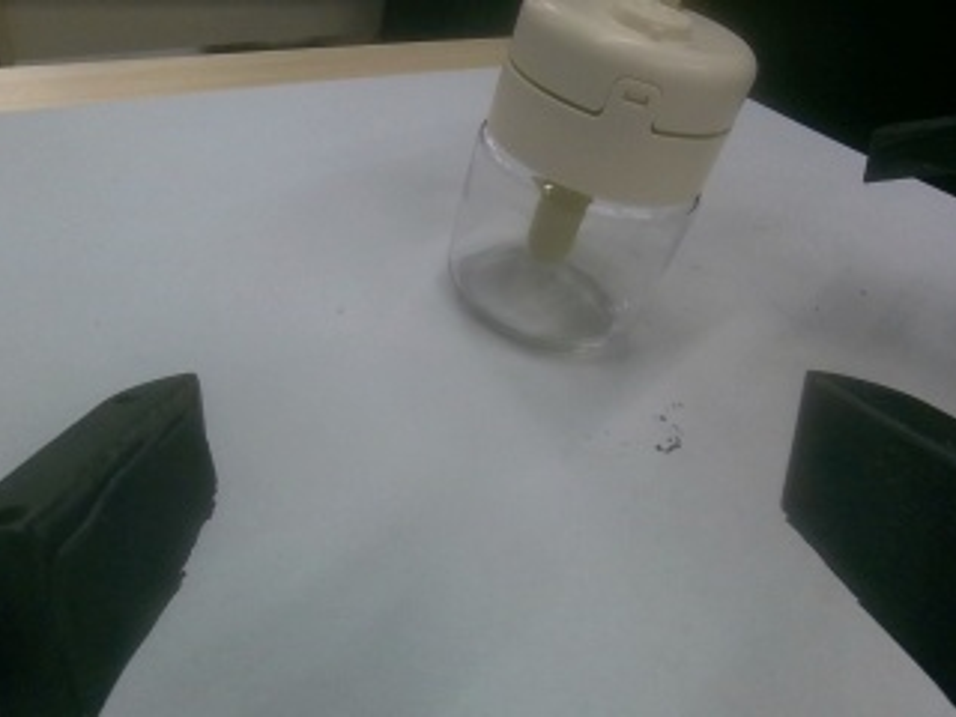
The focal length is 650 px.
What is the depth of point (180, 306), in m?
0.230
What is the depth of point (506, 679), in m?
0.158
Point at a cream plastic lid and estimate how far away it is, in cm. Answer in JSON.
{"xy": [628, 73], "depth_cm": 18.2}
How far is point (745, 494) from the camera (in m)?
0.220
